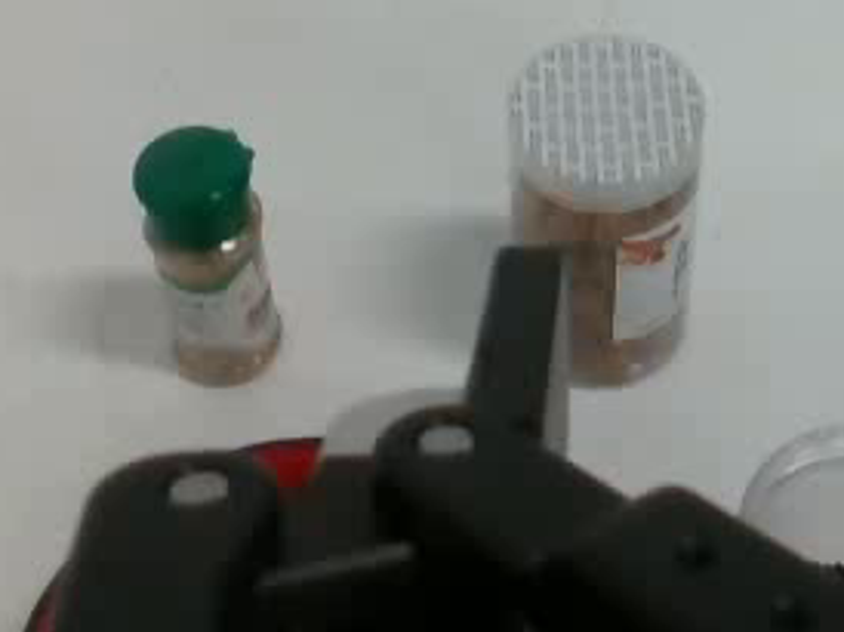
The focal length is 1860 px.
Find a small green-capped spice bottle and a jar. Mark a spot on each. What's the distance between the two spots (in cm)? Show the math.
Small green-capped spice bottle: pixel (195, 171), depth: about 59.7 cm
Jar: pixel (605, 109), depth: about 59.7 cm
Gap across the image: about 13.2 cm
Depth gap = 59.7 - 59.7 = 0.0 cm
Total distance = sqrt(gap across the image^2 + depth gap^2) = sqrt(13.2^2 + 0.0^2) = 13.2 cm
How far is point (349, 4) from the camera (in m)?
0.79
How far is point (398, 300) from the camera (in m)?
0.69
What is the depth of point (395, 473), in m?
0.14
